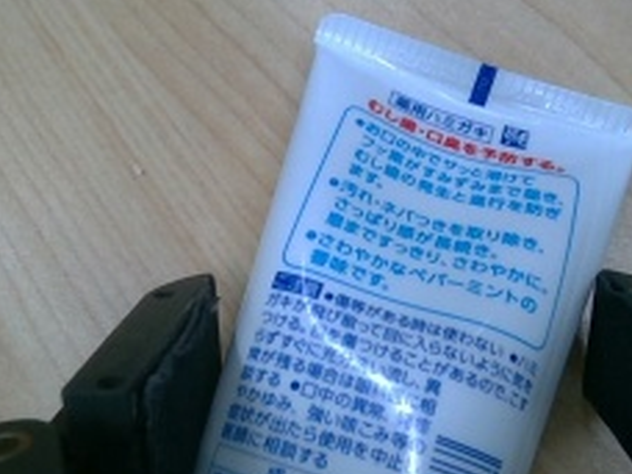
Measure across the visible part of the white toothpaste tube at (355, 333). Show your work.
True size ≈ 4.8 cm
Opposite edges: (244, 302), (552, 388)
Apparent size = √((552 - 244)² + (388 - 302)²) = 320 px
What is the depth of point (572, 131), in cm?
10.7
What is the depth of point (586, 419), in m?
0.105
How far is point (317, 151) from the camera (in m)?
0.099
